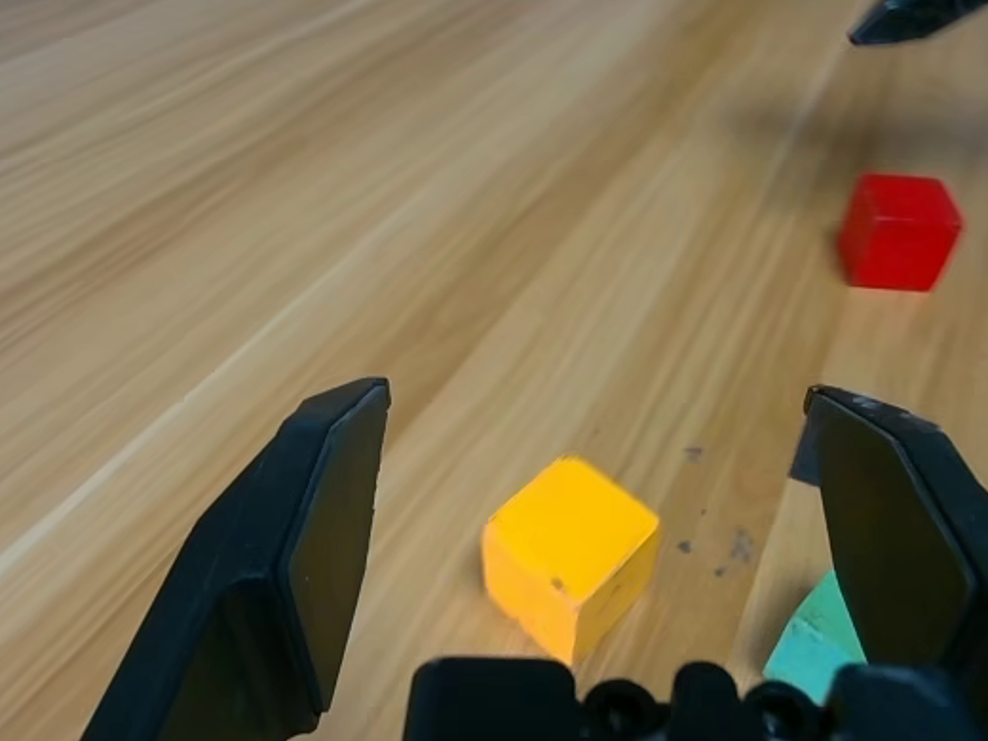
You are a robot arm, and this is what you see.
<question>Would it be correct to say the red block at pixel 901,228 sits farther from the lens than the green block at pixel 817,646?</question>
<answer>Yes</answer>
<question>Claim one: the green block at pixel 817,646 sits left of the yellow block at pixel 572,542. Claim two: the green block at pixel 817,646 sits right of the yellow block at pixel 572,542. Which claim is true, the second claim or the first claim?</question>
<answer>The second claim</answer>
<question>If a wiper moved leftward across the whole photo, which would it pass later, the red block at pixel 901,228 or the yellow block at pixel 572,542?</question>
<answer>The yellow block</answer>
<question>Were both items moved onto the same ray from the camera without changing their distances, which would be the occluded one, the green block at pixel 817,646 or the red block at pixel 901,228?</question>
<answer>The red block</answer>
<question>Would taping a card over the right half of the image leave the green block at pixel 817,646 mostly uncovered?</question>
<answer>No</answer>
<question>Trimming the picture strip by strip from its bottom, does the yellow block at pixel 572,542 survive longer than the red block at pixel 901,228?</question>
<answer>No</answer>
